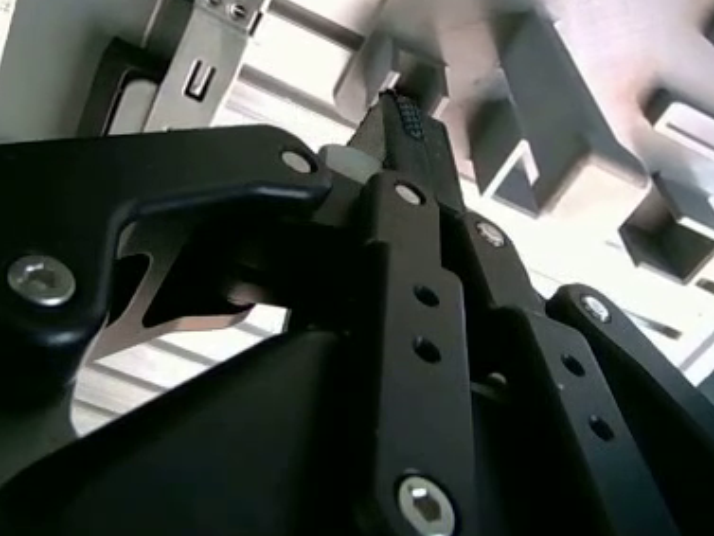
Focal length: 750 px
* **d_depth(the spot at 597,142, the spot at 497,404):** 14.2 centimetres
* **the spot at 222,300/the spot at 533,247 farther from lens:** the spot at 533,247
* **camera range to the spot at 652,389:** 10.9 centimetres
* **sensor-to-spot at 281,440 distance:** 7.7 centimetres
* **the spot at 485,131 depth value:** 38.0 centimetres
